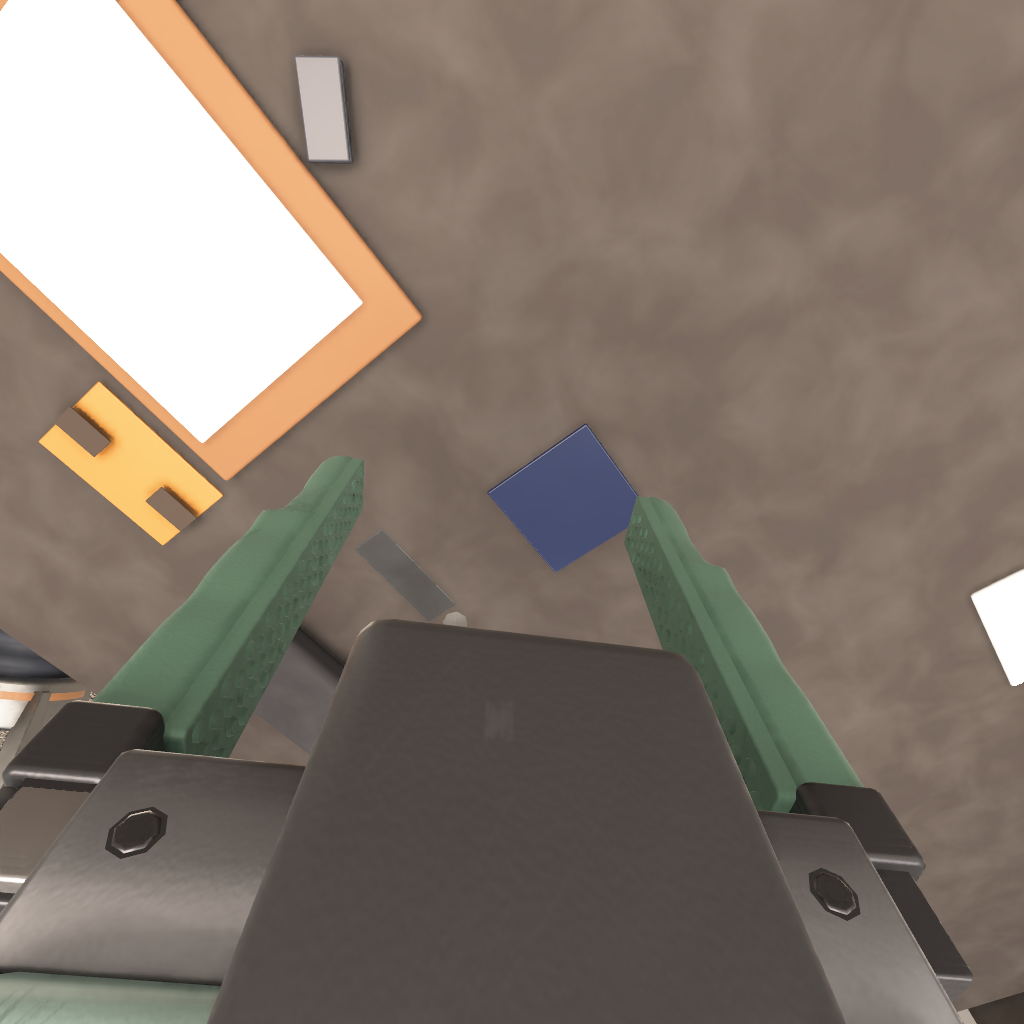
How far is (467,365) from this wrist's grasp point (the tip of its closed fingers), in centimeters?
16.8

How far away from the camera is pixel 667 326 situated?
306 mm

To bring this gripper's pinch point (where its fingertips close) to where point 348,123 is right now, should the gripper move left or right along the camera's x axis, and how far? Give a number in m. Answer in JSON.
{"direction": "left", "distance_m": 0.073}

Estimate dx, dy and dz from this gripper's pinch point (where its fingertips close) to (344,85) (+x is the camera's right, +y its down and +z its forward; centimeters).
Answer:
(-7.3, -19.3, 8.7)

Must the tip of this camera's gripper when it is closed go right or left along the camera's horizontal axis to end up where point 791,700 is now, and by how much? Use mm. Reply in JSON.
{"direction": "right", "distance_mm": 52}

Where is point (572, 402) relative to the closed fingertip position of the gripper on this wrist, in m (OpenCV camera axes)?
(0.039, -0.061, 0.156)

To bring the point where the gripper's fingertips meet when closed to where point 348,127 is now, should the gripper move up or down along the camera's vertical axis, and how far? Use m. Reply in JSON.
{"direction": "up", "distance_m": 0.179}

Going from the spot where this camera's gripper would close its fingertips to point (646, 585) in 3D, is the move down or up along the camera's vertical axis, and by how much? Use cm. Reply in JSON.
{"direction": "down", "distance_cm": 2.2}

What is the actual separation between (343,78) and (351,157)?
1.21 inches

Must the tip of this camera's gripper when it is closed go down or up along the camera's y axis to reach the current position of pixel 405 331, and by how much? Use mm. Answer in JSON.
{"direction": "up", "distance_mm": 95}

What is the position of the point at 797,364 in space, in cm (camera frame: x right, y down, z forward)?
(16.2, -8.4, 31.6)

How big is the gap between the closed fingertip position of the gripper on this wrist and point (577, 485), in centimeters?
18.3

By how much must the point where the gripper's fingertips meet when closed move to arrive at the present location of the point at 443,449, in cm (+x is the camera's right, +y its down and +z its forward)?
(-3.8, -3.5, 16.9)

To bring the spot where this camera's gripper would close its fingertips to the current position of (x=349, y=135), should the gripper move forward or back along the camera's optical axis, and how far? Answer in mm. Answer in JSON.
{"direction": "forward", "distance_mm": 95}

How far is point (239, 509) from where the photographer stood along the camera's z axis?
0.354 m

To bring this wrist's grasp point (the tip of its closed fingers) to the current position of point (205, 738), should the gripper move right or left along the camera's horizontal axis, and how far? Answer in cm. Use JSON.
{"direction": "left", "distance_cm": 4.0}

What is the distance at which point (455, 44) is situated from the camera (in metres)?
0.251

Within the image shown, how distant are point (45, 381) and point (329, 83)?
0.229m

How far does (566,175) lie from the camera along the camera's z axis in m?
0.274
